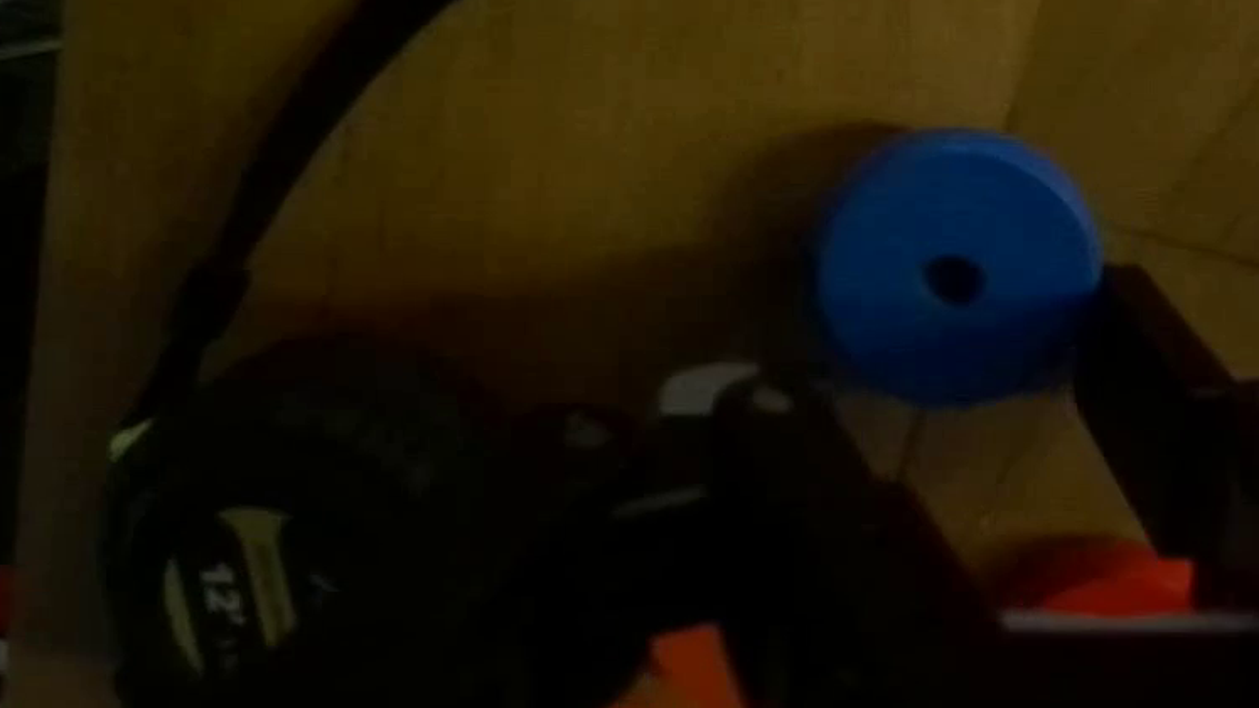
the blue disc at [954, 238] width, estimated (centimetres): 3.5
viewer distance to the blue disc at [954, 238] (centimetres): 16.0
